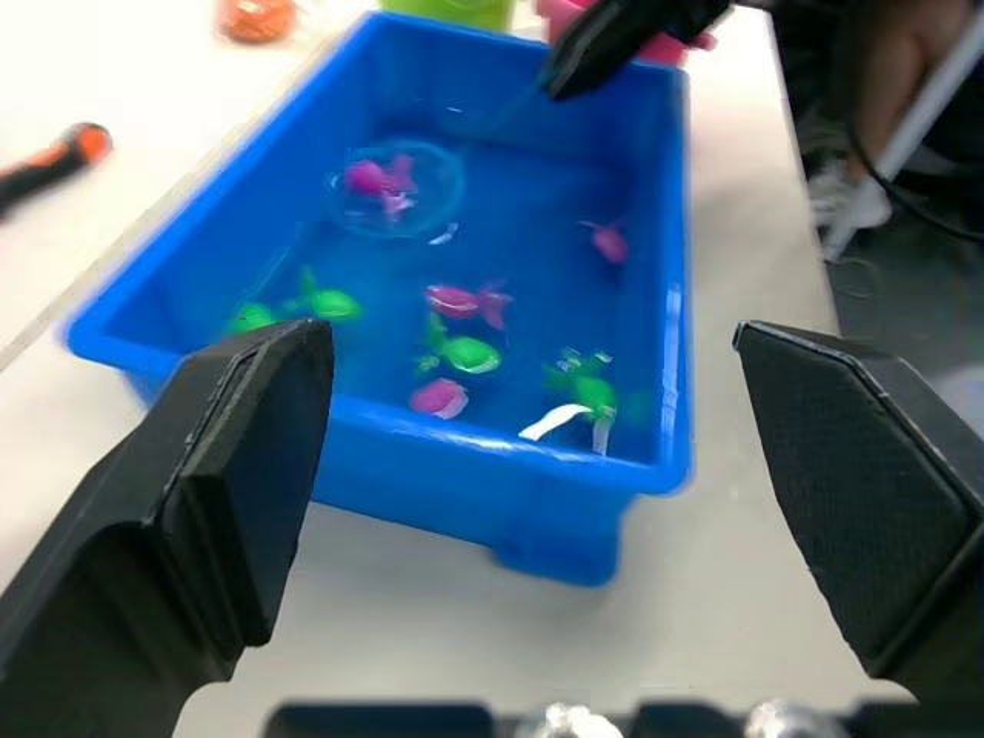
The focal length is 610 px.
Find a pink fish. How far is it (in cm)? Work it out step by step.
Position in the image: (455, 303)
Edge pixels: (426, 289), (503, 307)
Size in pixels = sqrt((503 - 426)**2 + (307 - 289)**2) = 79 px
Actual size ~ 3.8 cm
Distance = focal length * actual size / size in pixels = 610 * 3.8 / 79 = 29.3 cm
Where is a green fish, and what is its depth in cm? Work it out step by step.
Position in the image: (469, 354)
Edge pixels: (426, 342), (500, 358)
Size in pixels = sqrt((500 - 426)**2 + (358 - 342)**2) = 76 px
Actual size ~ 3.5 cm
Distance = focal length * actual size / size in pixels = 610 * 3.5 / 76 = 28.1 cm
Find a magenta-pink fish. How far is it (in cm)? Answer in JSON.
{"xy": [609, 242], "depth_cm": 33.1}
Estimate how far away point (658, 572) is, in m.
0.237
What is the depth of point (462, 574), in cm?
23.0
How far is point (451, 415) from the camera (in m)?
0.255
